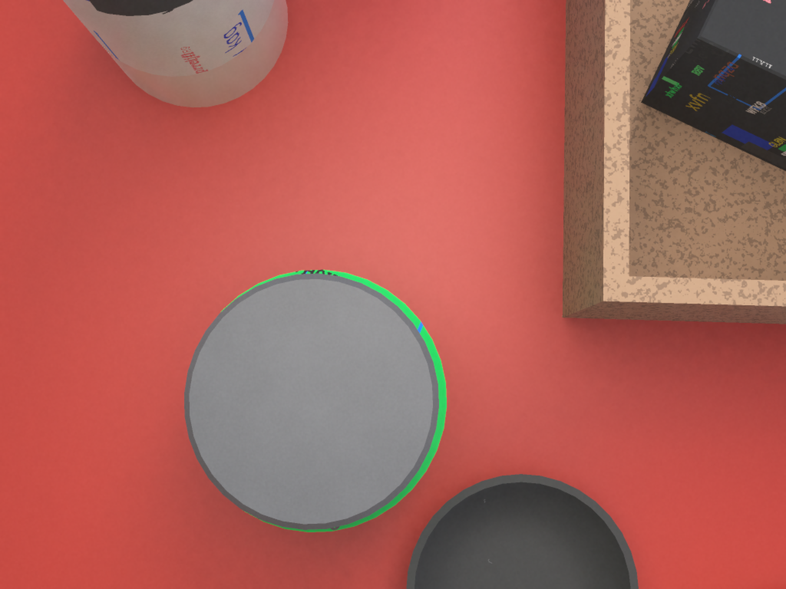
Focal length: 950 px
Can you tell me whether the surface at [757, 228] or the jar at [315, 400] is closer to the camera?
That would be the jar at [315, 400].
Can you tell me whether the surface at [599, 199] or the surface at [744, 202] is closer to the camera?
That would be the surface at [599, 199].
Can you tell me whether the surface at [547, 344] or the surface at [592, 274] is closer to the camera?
That would be the surface at [592, 274].
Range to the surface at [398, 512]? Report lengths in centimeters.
38.0 cm, roughly.
